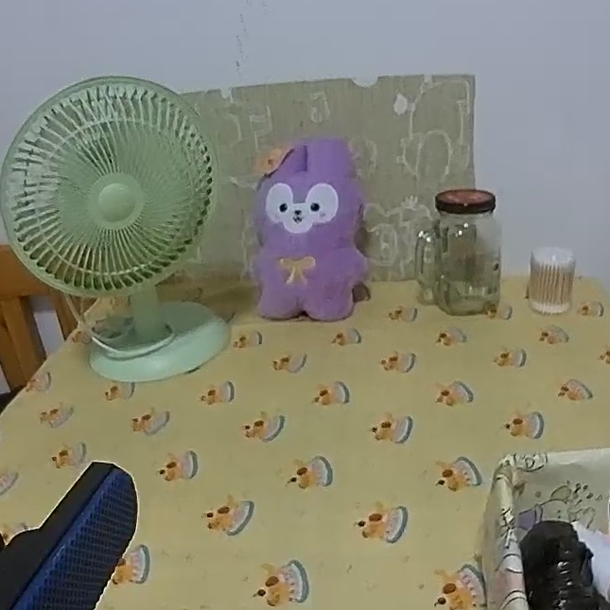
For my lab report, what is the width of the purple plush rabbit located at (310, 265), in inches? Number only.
4.7
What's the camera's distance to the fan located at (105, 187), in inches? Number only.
18.6
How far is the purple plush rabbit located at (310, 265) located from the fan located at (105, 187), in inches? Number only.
10.9
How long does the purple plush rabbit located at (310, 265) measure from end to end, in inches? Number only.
8.9
